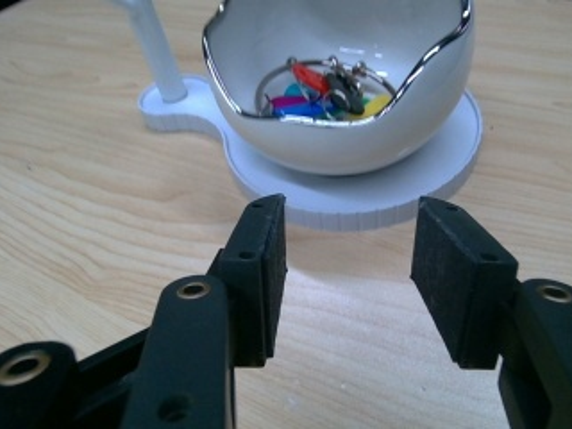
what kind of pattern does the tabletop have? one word woodgrain
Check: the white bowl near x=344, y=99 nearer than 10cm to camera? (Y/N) N
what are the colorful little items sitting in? a white bowl
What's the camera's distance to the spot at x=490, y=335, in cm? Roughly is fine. 7cm
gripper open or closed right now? it's open
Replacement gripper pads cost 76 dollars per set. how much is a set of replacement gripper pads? 76 dollars
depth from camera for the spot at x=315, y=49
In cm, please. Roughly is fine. 25cm
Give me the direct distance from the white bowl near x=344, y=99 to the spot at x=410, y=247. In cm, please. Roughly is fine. 9cm
